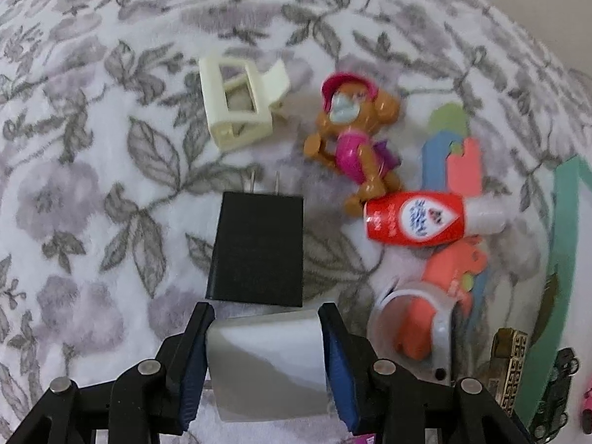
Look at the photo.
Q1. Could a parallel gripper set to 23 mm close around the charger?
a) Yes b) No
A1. b)

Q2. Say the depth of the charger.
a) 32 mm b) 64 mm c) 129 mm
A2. c)

